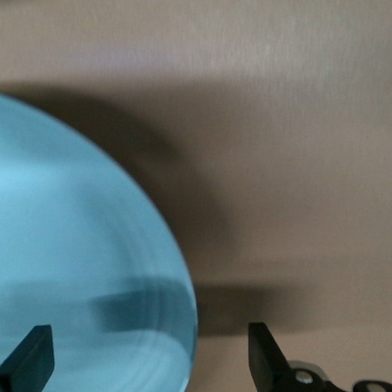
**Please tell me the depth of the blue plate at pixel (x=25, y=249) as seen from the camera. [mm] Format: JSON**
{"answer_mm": 157}

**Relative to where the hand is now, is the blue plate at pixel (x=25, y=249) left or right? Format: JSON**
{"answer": "left"}

